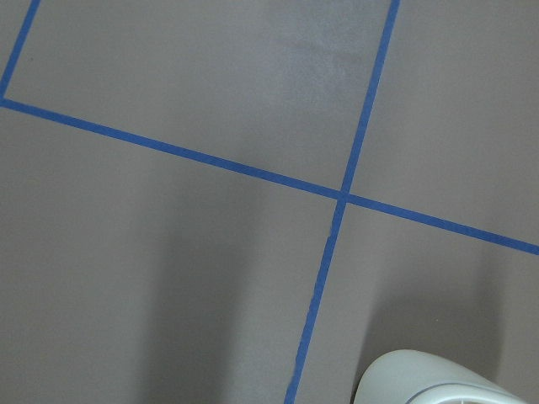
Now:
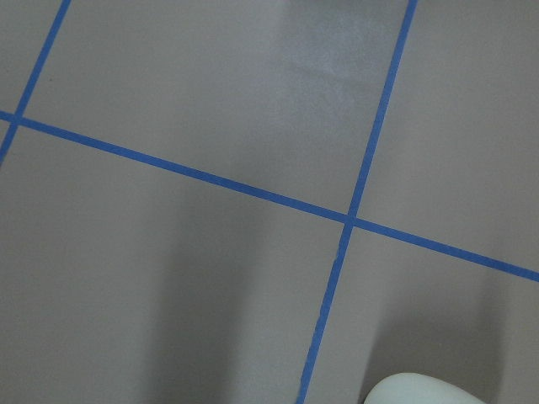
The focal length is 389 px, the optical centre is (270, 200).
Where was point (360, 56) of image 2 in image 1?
[351, 27]
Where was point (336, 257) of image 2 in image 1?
[329, 234]
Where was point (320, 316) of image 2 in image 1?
[314, 294]
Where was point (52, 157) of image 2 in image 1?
[35, 139]
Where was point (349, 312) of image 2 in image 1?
[344, 290]
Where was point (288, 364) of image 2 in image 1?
[282, 344]
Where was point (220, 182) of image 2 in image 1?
[209, 160]
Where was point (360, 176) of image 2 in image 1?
[353, 151]
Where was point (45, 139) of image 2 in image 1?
[27, 120]
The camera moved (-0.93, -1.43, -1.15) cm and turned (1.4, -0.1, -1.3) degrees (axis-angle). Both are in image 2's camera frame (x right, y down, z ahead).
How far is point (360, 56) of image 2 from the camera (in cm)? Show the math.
Match in image 1: (351, 27)
Lens distortion: small
With the camera's turn undone = (351, 27) rotated by (-1.4, 0.1, 1.3) degrees = (355, 40)
Disparity in y = 40 - 56 = -16 px
Pixels from centre = 40 - 200 = -160 px
Depth = (focal length · move down - pixels from centre · move ahead) / disparity = (389 · (-1.43) - (-160) · (-1.15)) / (-16) = (-556.27 - 184) / (-16) = -740.27 / (-16) = 46.3 cm
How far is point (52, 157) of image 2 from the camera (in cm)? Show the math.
Match in image 1: (35, 139)
Lens distortion: small
With the camera's turn undone = (35, 139) rotated by (-1.4, 0.1, 1.3) degrees = (38, 143)
Disparity in x = 38 - 52 = -14 px
Pixels from centre = 38 - 270 = -232 px
Depth = (focal length · move right - pixels from centre · move ahead) / disparity = (389 · (-0.93) - (-232) · (-1.15)) / (-14) = (-361.77 - 266.8) / (-14) = -628.57 / (-14) = 44.9 cm
